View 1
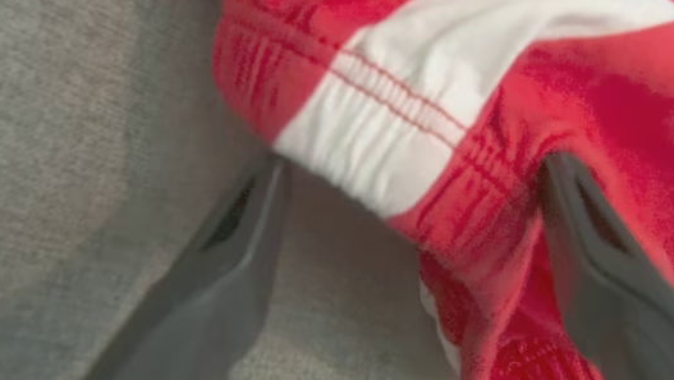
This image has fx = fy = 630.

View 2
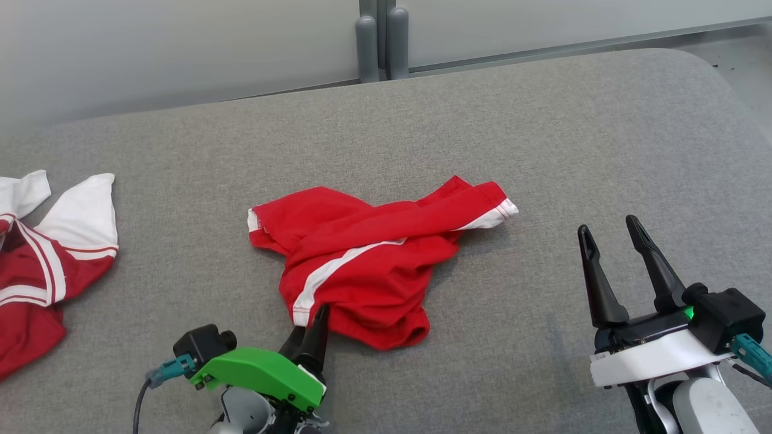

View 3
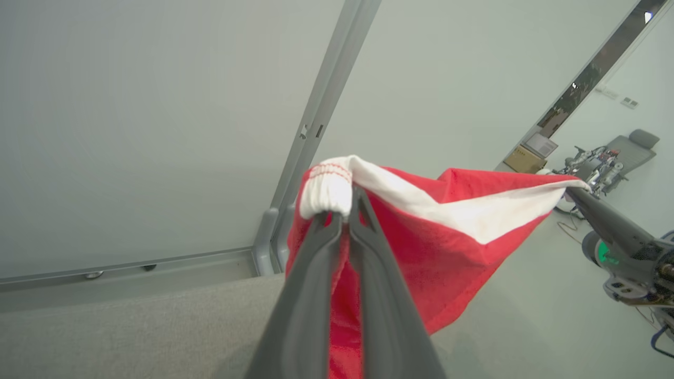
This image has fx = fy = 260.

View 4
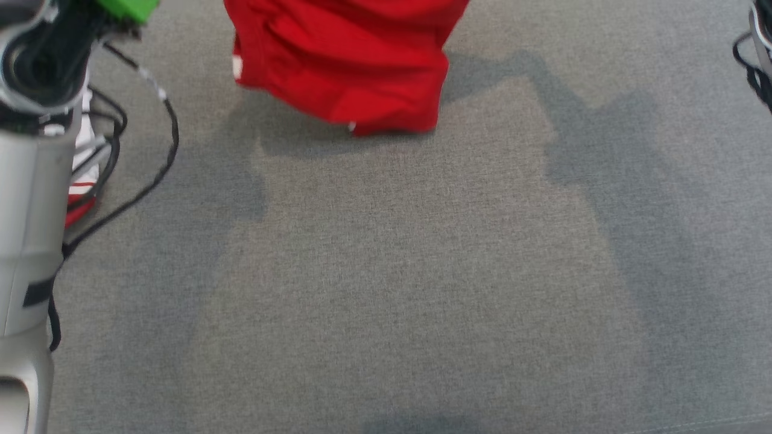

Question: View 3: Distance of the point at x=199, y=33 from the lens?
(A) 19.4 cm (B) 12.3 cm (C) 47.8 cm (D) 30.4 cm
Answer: D

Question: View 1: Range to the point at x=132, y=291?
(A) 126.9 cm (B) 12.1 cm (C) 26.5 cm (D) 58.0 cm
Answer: B

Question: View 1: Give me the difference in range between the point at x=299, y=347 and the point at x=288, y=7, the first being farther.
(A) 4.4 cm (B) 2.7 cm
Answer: A

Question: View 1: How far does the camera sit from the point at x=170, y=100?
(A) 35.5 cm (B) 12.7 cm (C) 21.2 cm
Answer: B

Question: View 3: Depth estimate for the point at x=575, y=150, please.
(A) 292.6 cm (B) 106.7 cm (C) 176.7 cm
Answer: A

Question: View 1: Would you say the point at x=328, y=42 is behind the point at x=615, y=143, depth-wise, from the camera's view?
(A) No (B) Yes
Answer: A

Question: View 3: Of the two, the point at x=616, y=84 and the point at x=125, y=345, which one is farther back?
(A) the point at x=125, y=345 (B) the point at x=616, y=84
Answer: B

